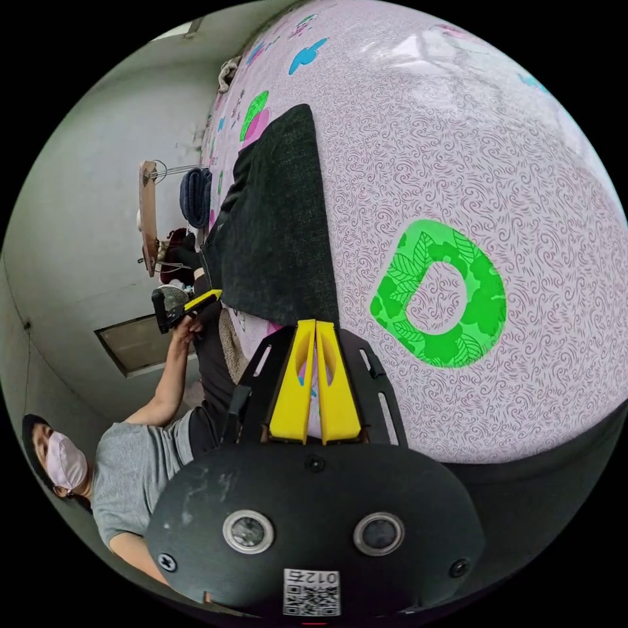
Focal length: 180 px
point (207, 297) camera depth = 0.439 m.
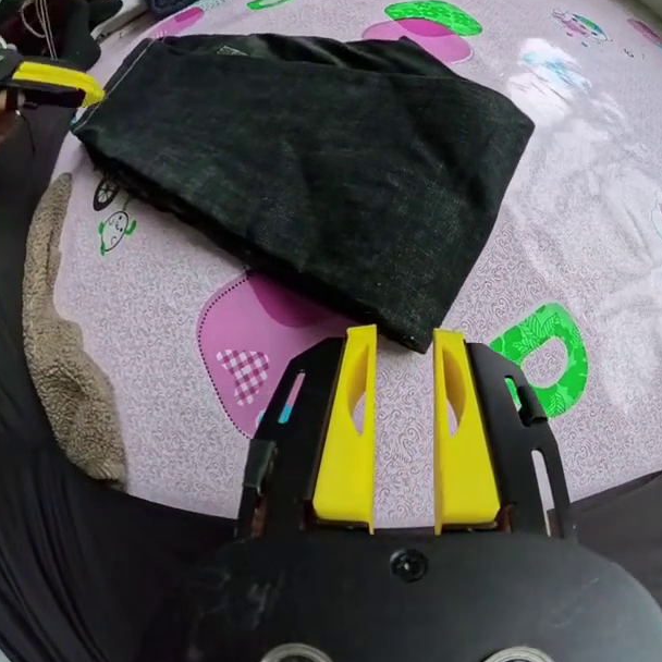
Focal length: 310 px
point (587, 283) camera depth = 0.192 m.
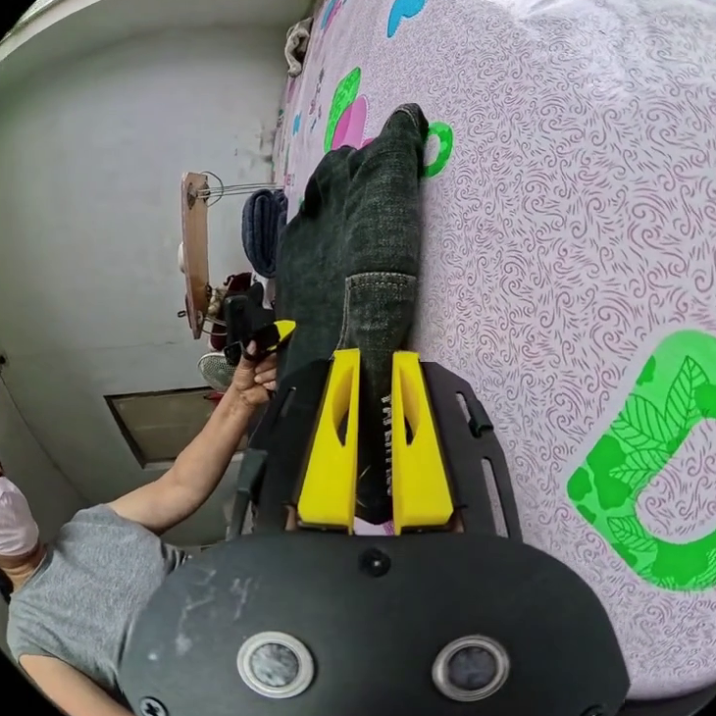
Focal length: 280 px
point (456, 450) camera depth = 0.074 m.
